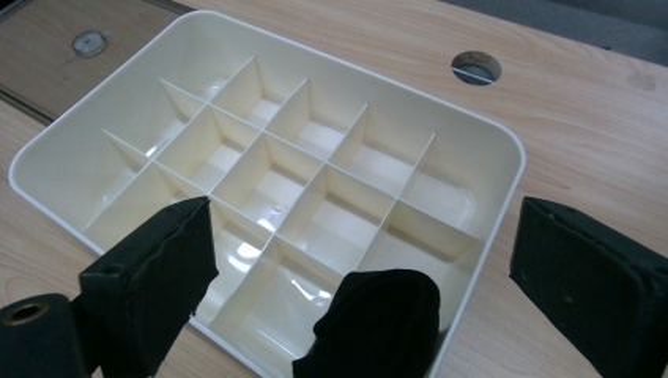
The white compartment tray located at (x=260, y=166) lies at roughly 11.2 inches from the camera.
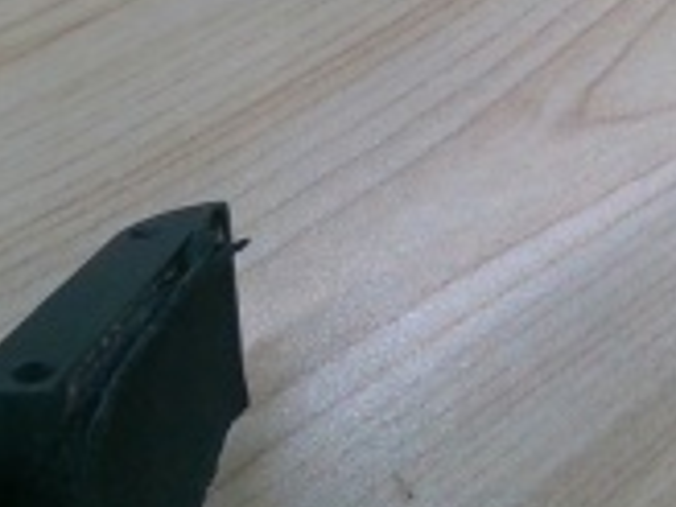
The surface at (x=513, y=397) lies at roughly 4.7 inches from the camera.
